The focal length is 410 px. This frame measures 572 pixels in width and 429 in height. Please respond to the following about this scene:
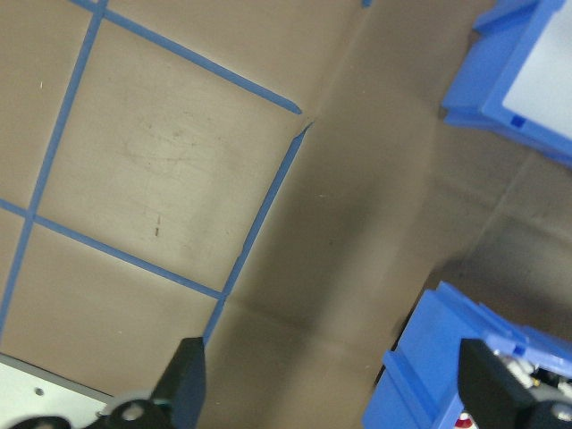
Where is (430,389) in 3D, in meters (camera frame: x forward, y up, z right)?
(0.390, -0.165, 0.133)

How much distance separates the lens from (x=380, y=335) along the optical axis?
0.506 m

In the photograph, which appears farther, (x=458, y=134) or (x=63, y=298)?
(x=63, y=298)

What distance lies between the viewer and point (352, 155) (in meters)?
0.454

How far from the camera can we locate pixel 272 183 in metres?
0.462

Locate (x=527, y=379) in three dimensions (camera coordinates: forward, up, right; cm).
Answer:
(44.0, -17.5, 25.4)

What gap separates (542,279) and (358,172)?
25.5 centimetres

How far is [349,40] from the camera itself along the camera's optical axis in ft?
1.394

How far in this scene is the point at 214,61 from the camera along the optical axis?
432 mm

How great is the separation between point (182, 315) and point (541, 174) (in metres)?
0.442

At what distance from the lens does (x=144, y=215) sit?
0.473 metres

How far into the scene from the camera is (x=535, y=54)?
16.67 inches

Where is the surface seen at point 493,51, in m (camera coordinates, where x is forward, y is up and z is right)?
(0.370, 0.146, 0.183)

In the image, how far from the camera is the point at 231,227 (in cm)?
47.5

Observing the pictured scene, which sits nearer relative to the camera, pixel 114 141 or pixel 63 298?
pixel 114 141

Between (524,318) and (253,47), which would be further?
(524,318)

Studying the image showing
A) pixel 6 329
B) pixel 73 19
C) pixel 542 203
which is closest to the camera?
pixel 73 19

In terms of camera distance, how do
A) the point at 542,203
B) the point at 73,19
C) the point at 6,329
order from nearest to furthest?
the point at 73,19 → the point at 542,203 → the point at 6,329

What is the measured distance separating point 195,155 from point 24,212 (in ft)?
0.691

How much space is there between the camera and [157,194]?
1.531ft

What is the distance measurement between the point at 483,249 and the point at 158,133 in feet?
1.279

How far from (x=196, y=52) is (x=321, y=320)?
335 millimetres

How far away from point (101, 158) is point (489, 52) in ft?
1.341
